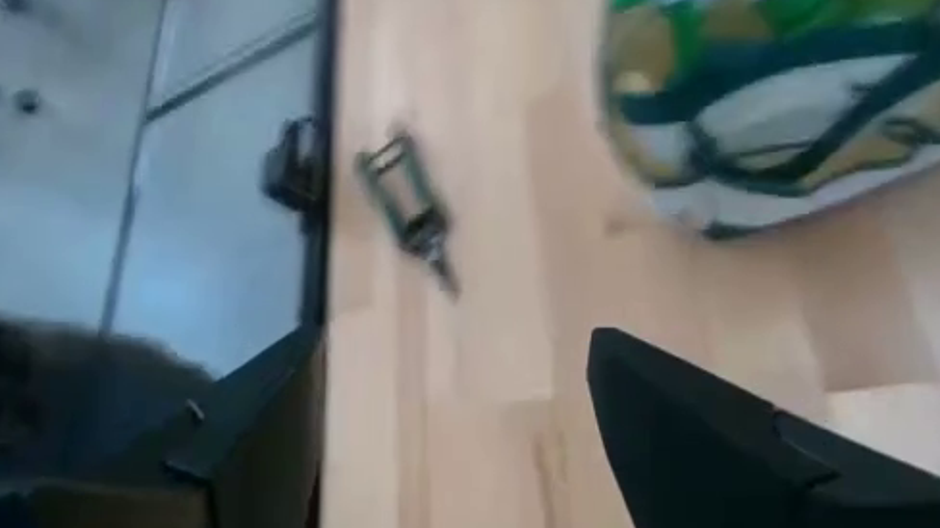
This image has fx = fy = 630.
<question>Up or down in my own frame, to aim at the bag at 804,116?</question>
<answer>Up</answer>
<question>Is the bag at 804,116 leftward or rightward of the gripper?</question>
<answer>Right</answer>
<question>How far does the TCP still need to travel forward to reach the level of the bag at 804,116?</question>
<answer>Roughly 175 millimeters</answer>
